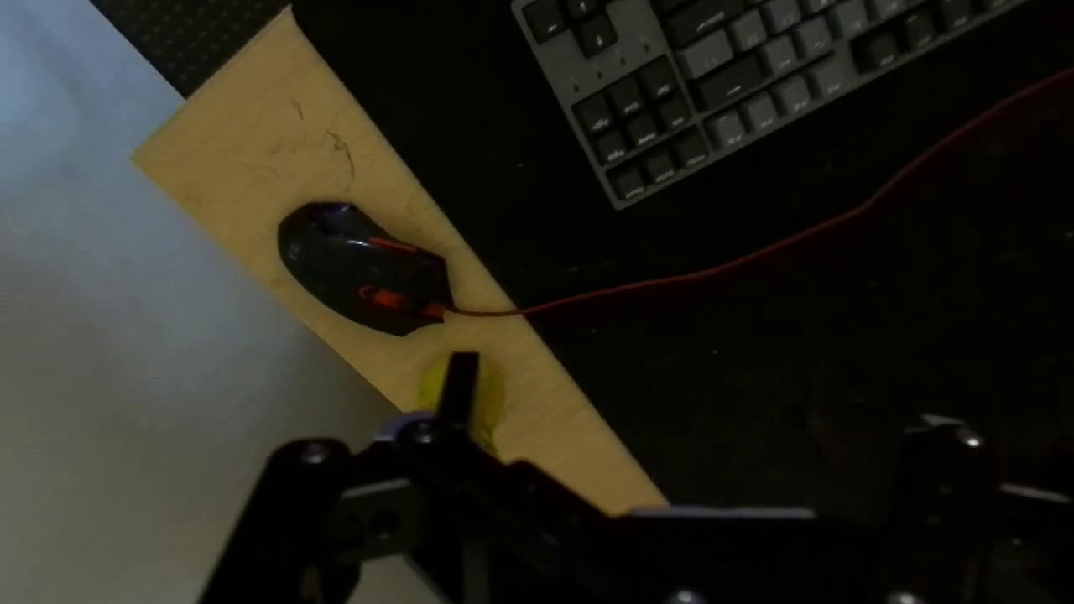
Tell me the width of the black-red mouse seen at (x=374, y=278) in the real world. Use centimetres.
5.9 centimetres
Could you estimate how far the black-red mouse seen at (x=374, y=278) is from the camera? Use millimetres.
379 millimetres
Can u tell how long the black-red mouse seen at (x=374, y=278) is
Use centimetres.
11.6 centimetres
